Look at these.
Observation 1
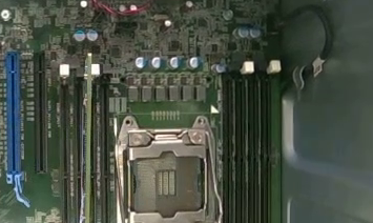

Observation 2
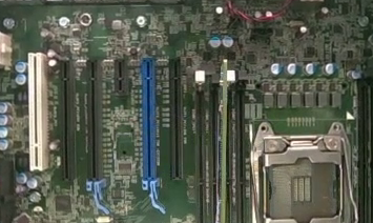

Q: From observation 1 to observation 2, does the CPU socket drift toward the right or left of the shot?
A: Right.
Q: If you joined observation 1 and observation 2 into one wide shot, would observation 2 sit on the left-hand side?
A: Yes.
